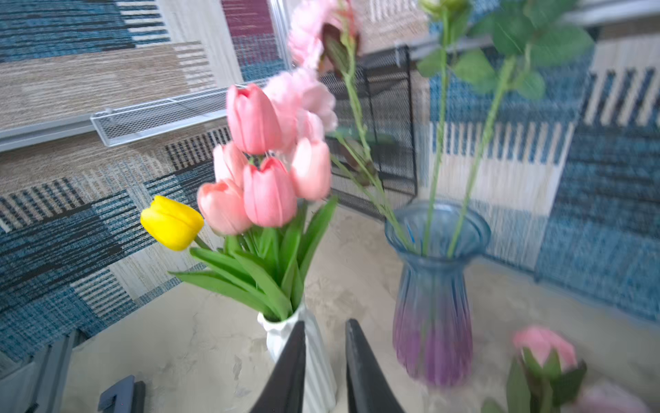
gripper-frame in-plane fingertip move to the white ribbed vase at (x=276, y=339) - Left: 5 cm and down: 14 cm.
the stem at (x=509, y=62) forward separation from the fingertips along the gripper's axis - 20 cm.
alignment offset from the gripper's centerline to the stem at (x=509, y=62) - Right: 18 cm and up: 10 cm.
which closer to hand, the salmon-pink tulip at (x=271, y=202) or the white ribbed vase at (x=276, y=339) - The salmon-pink tulip.
